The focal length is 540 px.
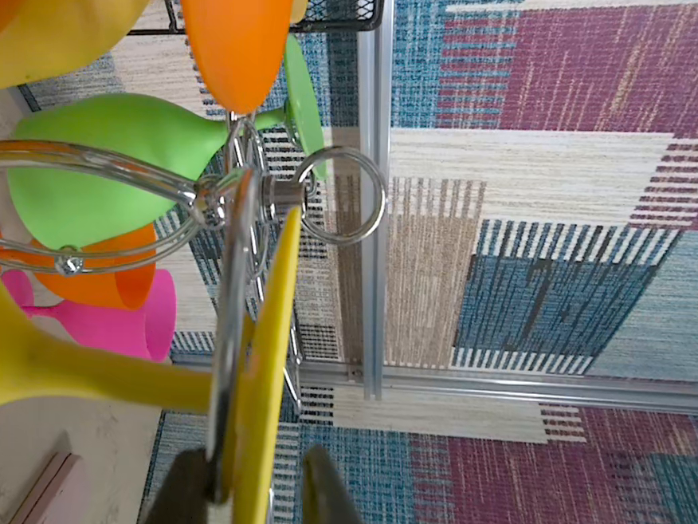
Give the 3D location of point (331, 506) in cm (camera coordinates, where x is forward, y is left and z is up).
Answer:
(8.3, 0.3, -3.2)

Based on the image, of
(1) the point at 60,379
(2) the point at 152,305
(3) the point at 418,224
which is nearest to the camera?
(1) the point at 60,379

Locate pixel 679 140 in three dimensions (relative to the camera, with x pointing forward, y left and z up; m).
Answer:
(0.578, -0.318, 0.118)

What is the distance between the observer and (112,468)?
2.529 ft

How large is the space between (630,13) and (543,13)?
6.8cm

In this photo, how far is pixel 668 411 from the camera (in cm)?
100.5

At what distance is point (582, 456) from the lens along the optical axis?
969 mm

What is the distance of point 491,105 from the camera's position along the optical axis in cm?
55.1

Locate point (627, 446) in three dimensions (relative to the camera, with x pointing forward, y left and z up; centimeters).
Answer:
(97.6, -42.0, -25.6)

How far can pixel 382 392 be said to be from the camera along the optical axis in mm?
1025

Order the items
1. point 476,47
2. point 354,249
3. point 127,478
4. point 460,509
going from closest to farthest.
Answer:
1. point 476,47
2. point 354,249
3. point 127,478
4. point 460,509

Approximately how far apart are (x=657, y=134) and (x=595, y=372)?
0.499m

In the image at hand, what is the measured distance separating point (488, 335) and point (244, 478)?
2.817ft

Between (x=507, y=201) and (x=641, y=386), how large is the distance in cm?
50.1

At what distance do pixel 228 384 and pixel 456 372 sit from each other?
953 mm

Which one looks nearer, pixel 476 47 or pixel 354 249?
pixel 476 47

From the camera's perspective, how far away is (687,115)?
1.809ft

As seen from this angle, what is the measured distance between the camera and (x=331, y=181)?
2.117 ft

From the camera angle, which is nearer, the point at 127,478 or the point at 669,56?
the point at 669,56

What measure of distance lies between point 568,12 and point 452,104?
0.418 feet

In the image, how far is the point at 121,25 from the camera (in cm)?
20.0

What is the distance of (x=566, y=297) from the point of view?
0.810 meters

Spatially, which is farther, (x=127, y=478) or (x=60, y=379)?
(x=127, y=478)
